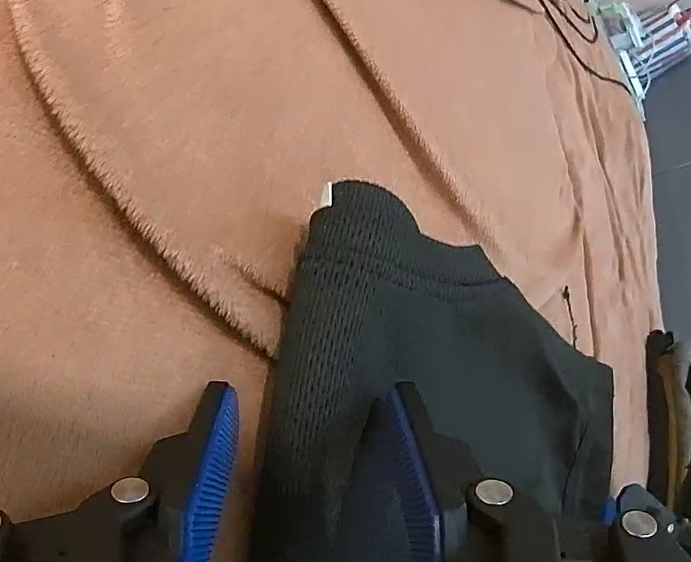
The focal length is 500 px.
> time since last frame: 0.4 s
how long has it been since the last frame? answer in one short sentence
it's been 0.4 s since the last frame.
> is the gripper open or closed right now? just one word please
open
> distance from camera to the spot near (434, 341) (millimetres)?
~158 mm
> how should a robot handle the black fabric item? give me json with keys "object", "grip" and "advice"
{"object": "black fabric item", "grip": "gentle pinch", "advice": "pinch a fold near the edge and lift slowly so the blanket underneath doesn't come along"}
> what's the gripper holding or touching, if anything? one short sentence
it doesn't seem to be gripping anything, though its jaws are right over the edge of the black fabric.
